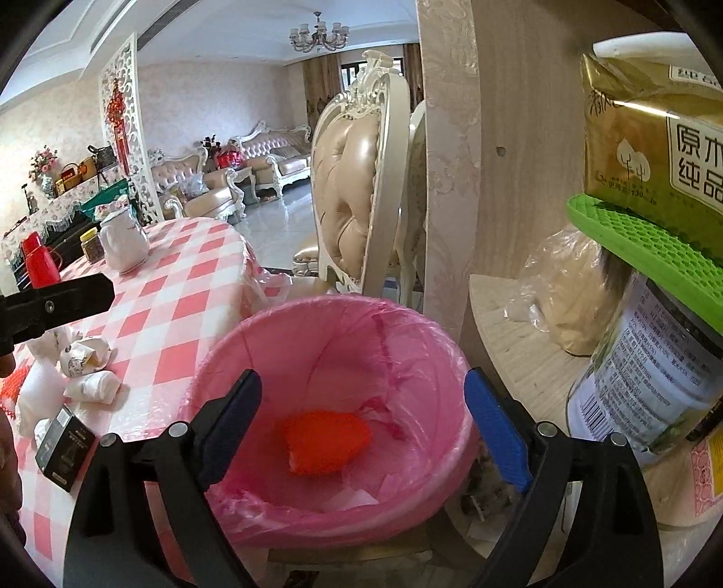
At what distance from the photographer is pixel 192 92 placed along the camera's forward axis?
251.3cm

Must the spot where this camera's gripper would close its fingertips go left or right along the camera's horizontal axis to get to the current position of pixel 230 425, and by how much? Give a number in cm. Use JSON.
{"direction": "left", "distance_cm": 4.7}

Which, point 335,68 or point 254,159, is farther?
point 335,68

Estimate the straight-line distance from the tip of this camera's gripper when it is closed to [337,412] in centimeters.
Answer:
27.2

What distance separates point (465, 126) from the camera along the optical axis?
223 millimetres

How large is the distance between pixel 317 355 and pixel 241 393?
0.782ft

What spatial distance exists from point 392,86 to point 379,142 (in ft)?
0.316

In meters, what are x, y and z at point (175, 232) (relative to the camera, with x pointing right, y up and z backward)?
(-0.545, 0.189, -0.651)

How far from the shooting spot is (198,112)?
276.6 centimetres

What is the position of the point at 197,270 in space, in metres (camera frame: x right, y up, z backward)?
(-0.295, 0.050, -0.426)

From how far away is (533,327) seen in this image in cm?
21.3

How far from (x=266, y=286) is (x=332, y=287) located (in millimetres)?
208

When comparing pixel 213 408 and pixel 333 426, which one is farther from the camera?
pixel 333 426

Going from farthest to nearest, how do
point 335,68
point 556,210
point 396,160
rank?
point 335,68
point 396,160
point 556,210

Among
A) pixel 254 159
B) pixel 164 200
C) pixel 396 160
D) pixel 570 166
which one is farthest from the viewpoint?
pixel 254 159

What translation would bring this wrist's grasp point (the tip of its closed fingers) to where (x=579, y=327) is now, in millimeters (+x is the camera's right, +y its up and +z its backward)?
(165, 14, -39)

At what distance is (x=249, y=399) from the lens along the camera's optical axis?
3.85 inches

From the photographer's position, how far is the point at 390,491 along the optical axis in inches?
11.72

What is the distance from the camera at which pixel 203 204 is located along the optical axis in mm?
2450

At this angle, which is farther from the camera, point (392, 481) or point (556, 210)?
point (392, 481)

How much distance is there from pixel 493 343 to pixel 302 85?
619.0 centimetres

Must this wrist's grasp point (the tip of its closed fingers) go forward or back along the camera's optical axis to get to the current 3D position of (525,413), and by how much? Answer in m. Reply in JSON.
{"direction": "back", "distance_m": 0.053}

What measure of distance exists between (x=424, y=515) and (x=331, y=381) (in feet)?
0.785

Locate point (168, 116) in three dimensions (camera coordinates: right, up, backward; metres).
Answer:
(-2.549, 2.359, -2.350)

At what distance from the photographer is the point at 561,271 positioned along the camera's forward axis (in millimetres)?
175

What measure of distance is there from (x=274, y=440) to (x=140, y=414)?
16.8 centimetres

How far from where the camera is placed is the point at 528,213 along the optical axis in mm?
229
